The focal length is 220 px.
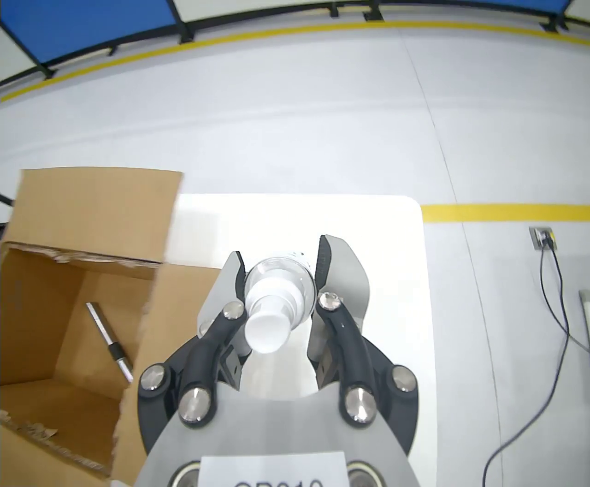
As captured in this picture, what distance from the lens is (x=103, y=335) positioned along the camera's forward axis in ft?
1.285

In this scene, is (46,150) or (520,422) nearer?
(520,422)

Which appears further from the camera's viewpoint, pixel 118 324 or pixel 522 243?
pixel 522 243

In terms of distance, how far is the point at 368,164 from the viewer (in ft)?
3.961

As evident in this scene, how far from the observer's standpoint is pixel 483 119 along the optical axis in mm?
1241

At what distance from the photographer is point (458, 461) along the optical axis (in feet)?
2.224

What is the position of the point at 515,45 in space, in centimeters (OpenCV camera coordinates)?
(170.2, -148.5, 144.1)

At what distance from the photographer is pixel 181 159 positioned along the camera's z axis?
4.406 feet

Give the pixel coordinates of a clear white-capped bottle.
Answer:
(276, 294)

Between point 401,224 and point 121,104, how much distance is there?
2.111m

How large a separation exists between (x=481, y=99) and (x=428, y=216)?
101.7cm

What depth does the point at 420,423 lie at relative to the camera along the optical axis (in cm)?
30.9

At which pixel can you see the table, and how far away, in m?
[369, 231], 0.416 m

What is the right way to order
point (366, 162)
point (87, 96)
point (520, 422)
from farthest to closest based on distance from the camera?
point (87, 96), point (366, 162), point (520, 422)

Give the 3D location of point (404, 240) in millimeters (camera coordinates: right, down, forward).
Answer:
(206, -1, 404)

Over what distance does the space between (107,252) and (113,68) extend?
245.4 cm

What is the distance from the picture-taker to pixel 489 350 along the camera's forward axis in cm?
77.1

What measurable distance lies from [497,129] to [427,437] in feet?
5.400

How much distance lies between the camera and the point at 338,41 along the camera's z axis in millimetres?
1583
